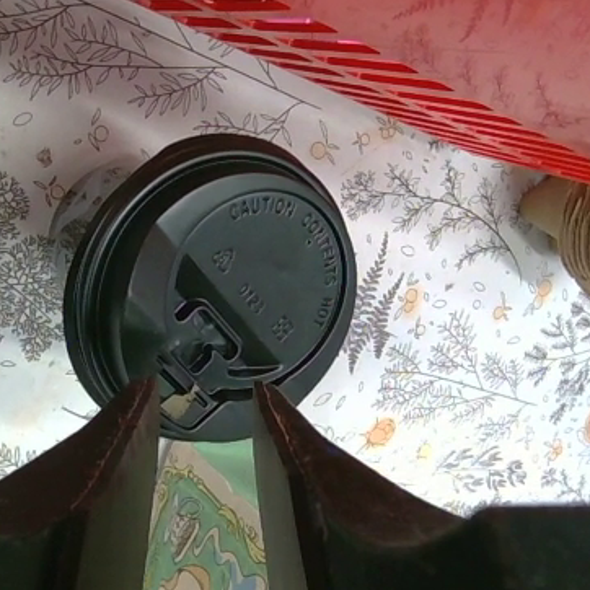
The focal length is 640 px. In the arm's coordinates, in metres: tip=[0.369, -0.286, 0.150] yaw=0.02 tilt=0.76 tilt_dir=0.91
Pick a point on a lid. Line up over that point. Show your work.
Lid: at (215, 271)
Spot straight below the gripper: (166, 368)
Gap right in the picture ≈ 0.015 m
Gap up in the picture ≈ 0.024 m
Picture right, in the arm's axes = (cos(yaw), sin(yaw)) = (cos(0.02), sin(0.02)) = (1.000, 0.020)
Picture up, in the arm's axes = (-sin(yaw), cos(yaw)) = (-0.020, 1.000)
Move = gap right × picture right + gap up × picture up = 0.015 × (1.000, 0.020) + 0.024 × (-0.020, 1.000) = (0.015, 0.024) m
New position = tip + move = (0.369, -0.286) + (0.015, 0.024) = (0.384, -0.262) m
Distance to move = √(0.015² + 0.024²) = 0.028 m
Already lined up (within 0.02 m)? 0.028 ≥ 0.02, so no
